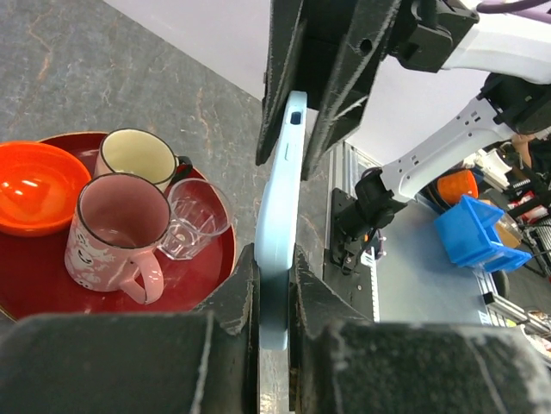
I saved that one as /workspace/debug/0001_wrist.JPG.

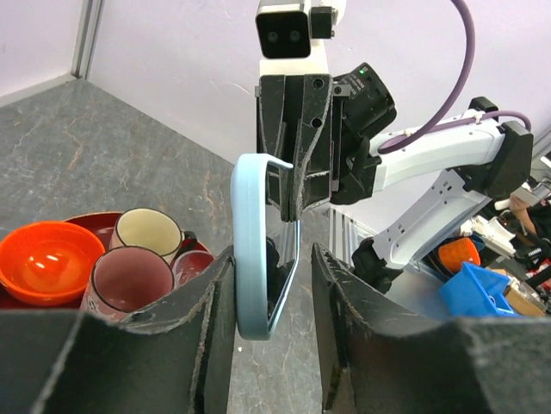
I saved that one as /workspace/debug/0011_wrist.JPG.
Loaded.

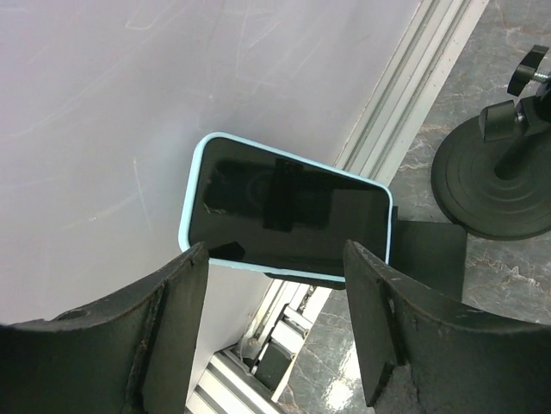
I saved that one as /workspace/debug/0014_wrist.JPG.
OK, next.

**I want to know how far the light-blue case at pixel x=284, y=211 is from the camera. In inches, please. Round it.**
It's 9 inches away.

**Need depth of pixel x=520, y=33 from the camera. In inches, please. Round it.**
It's roughly 12 inches from the lens.

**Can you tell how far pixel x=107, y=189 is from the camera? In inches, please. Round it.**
I'd say 7 inches.

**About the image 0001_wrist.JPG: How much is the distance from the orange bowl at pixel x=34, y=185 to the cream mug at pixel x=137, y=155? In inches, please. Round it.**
Around 5 inches, point to point.

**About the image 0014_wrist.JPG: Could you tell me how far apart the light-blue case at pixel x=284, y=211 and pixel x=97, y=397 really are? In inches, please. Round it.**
roughly 6 inches

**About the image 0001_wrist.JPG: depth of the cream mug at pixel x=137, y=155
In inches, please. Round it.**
Around 17 inches.

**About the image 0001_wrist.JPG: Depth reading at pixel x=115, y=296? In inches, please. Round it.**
15 inches.

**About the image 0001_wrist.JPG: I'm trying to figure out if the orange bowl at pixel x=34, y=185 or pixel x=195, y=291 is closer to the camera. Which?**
Closer: the orange bowl at pixel x=34, y=185

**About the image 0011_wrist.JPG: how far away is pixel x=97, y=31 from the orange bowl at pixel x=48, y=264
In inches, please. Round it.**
Close to 24 inches.

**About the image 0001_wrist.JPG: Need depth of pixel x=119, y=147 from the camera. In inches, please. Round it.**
Its depth is about 16 inches.

